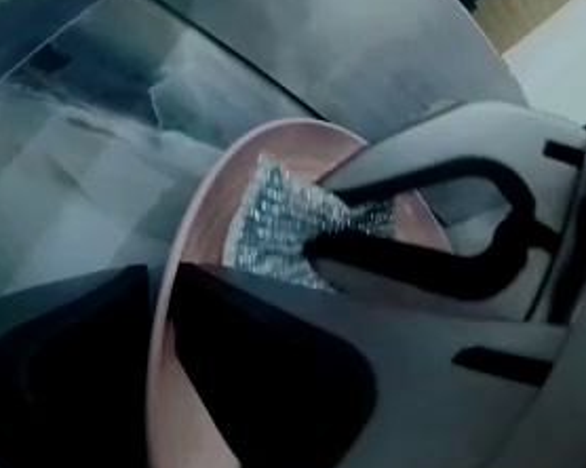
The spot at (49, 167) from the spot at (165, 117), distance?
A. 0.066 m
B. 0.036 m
A. 0.066 m
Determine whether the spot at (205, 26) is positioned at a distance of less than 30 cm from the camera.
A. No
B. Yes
B. Yes
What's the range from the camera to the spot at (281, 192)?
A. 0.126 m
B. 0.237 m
A. 0.126 m
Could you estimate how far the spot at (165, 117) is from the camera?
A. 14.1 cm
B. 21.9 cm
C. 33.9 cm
A. 14.1 cm
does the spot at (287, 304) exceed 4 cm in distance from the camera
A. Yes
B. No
A. Yes
